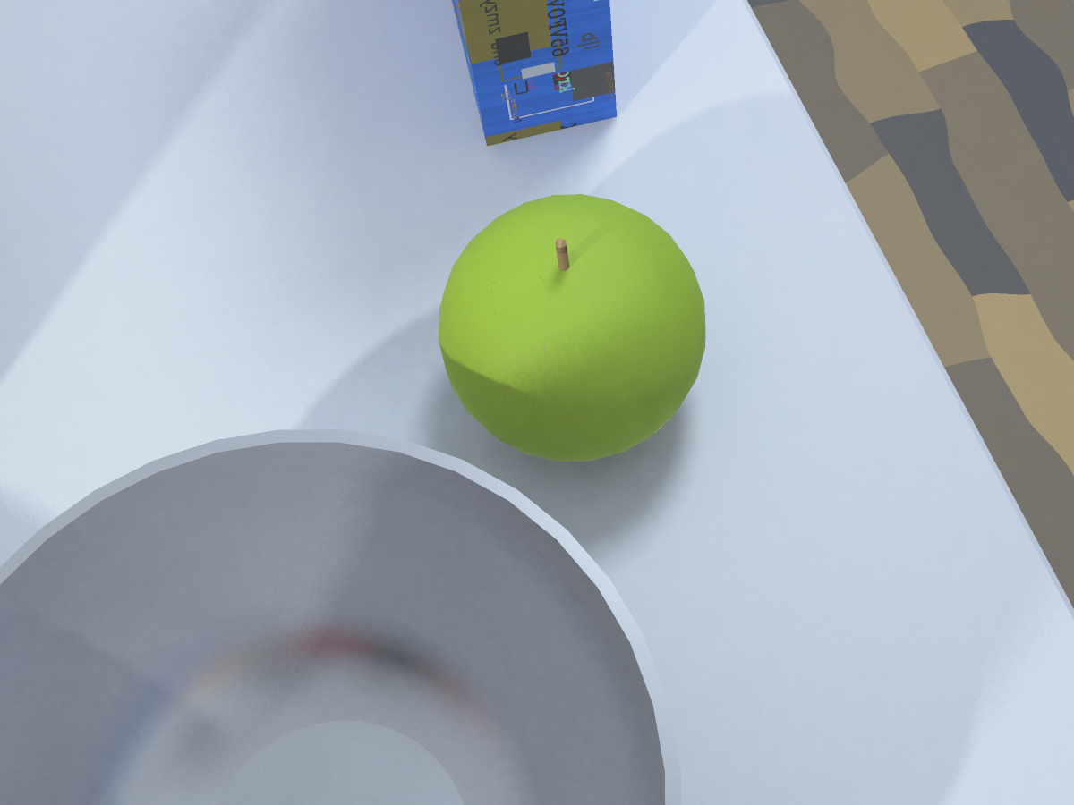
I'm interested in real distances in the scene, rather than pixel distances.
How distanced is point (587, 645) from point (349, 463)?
0.065 meters

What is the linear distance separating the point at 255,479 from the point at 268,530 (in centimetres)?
1.7

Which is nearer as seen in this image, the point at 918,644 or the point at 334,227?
the point at 918,644

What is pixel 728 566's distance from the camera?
15.23 inches

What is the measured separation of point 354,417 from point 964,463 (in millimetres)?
156

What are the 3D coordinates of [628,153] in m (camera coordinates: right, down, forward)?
(0.026, -0.070, 0.441)

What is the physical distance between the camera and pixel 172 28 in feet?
1.552

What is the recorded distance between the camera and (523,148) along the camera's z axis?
44.4cm

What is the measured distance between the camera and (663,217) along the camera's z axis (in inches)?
16.96

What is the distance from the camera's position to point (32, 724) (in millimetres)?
347

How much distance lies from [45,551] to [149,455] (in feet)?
0.268

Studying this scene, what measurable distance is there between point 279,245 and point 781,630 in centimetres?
17.3

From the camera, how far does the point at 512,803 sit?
360 mm

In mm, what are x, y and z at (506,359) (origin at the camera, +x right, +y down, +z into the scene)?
(-7, -10, 358)

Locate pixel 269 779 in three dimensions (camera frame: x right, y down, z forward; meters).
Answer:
(-0.063, 0.088, 0.369)

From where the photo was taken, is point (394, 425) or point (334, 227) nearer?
point (394, 425)

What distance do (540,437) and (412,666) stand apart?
6.2cm

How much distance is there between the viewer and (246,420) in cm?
41.5

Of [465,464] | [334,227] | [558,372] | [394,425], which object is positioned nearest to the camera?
[465,464]

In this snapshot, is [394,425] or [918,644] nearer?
[918,644]

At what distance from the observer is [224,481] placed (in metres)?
0.346

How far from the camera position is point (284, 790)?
14.49 inches

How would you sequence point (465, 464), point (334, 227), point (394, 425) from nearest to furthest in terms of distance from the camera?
point (465, 464) < point (394, 425) < point (334, 227)
